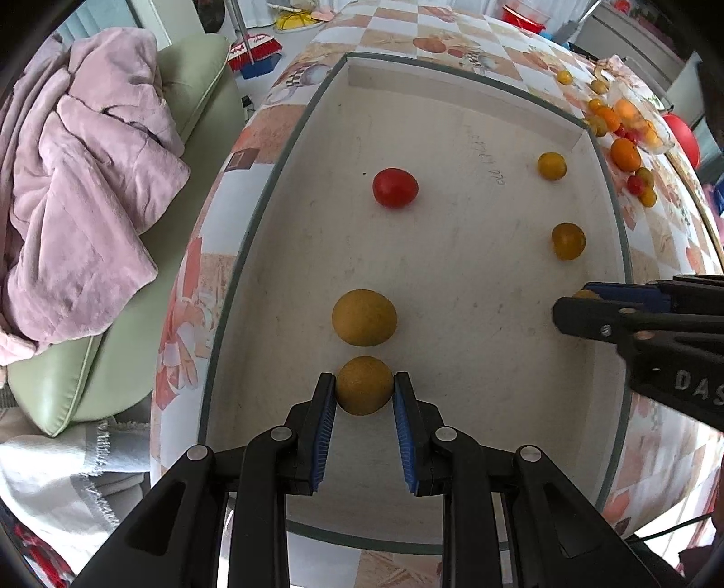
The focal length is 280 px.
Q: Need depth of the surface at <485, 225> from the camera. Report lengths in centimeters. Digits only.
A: 14.6
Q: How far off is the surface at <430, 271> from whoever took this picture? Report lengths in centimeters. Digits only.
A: 14.0
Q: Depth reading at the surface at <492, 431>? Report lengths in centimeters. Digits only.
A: 12.3
